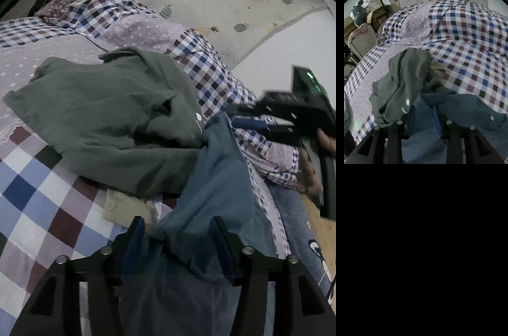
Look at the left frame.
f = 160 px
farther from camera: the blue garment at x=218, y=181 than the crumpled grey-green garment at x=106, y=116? Yep
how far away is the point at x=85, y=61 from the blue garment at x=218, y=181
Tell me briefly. It comes to 36.7 centimetres.
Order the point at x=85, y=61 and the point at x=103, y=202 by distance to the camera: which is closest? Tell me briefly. The point at x=103, y=202 is closer to the camera.
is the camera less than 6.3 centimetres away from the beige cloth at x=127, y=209 Nope
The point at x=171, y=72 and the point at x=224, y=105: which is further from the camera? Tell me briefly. Probably the point at x=224, y=105.
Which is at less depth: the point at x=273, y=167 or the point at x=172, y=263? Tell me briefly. Looks like the point at x=172, y=263.
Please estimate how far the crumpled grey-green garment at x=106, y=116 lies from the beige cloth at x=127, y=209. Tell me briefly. approx 8.5 centimetres
